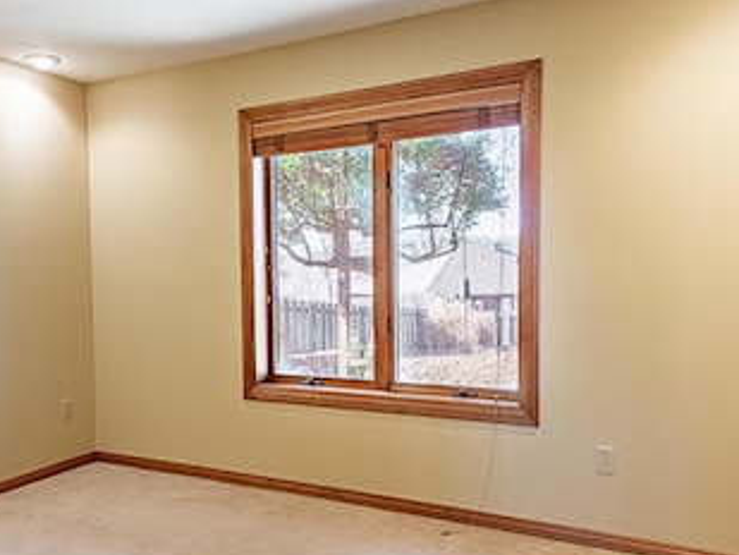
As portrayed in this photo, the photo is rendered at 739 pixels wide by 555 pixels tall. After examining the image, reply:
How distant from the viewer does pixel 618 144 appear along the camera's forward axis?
3305 millimetres

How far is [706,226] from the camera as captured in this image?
3.17m

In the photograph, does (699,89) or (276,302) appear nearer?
(699,89)

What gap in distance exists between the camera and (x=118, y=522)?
11.0ft

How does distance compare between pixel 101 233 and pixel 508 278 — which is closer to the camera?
pixel 508 278

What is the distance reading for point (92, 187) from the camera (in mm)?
4436

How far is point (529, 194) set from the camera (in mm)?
3438

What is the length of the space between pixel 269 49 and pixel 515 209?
5.21 ft

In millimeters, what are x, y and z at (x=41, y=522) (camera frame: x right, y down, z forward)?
(-1602, 1202, 3296)

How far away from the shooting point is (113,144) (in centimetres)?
438

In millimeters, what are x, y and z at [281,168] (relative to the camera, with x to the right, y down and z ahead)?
(-520, -613, 4144)

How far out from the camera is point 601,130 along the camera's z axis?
333 cm

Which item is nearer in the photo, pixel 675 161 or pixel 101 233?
pixel 675 161

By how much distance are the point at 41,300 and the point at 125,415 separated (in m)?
0.90

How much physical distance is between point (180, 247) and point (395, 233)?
130 centimetres

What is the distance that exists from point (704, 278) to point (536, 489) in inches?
44.9

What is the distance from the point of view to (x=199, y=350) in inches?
165

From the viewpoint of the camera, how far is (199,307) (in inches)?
165

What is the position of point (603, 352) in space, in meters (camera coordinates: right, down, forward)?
(0.98, 0.33, 3.33)

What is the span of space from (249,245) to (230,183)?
376mm

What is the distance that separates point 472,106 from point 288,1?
0.99 metres
